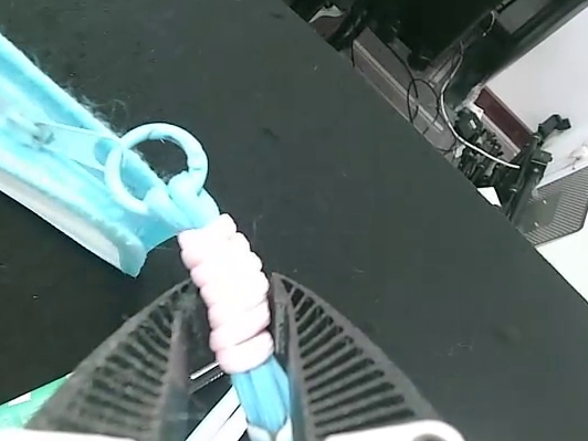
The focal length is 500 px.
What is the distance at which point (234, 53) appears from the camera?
0.419 meters

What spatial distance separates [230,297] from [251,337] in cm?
1.2

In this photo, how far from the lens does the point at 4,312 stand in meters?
0.278

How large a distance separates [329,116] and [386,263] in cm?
13.7

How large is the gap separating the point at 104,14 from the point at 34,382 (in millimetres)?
269

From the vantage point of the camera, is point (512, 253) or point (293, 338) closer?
point (293, 338)

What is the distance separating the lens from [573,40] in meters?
1.378

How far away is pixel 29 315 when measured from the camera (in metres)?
0.282

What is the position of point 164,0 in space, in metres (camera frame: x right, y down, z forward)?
(-0.107, -0.182, 0.408)

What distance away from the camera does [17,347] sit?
0.899 feet

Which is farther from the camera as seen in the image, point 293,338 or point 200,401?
point 200,401

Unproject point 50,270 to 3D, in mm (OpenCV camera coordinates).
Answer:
(-146, 30, 296)

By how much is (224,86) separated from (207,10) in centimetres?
7.7

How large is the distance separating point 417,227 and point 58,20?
326 mm

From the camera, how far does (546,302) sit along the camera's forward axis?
467mm

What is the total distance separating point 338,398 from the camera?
0.297ft

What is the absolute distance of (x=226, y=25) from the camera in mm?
427

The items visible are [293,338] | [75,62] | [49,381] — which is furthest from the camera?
[75,62]

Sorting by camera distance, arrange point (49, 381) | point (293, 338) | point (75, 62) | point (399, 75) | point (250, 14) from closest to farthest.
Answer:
point (293, 338) < point (49, 381) < point (75, 62) < point (250, 14) < point (399, 75)

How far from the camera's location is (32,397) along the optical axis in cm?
26.4

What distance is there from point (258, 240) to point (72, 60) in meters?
0.186

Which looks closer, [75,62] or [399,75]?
[75,62]

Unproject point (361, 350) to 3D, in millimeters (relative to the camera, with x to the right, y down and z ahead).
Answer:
(14, 26, 102)
